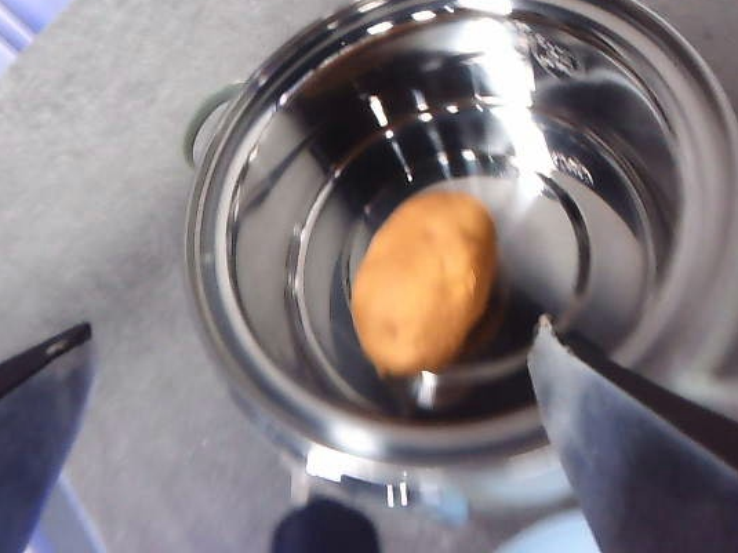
Does the tan-orange potato near (428, 282) measure wider than 20cm across?
A) Yes B) No

B)

How far is the tan-orange potato near (428, 282) from me, looking through this camera?
A) 28cm B) 56cm

A)

